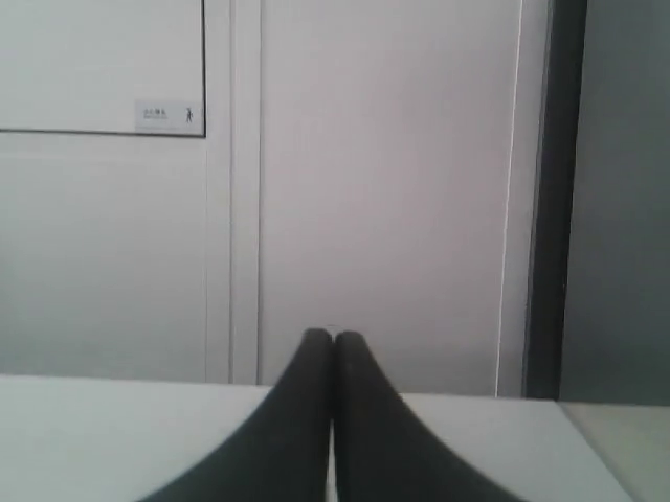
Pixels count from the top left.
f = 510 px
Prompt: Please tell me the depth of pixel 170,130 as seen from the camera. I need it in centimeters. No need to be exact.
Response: 104 centimeters

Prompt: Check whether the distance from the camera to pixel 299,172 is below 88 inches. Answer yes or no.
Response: Yes

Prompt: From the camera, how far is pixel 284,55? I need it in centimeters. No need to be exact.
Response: 100 centimeters

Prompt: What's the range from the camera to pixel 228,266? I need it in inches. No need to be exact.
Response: 41 inches

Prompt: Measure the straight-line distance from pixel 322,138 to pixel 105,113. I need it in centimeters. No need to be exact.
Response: 45 centimeters

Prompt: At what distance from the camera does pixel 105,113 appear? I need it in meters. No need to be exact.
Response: 1.05 meters

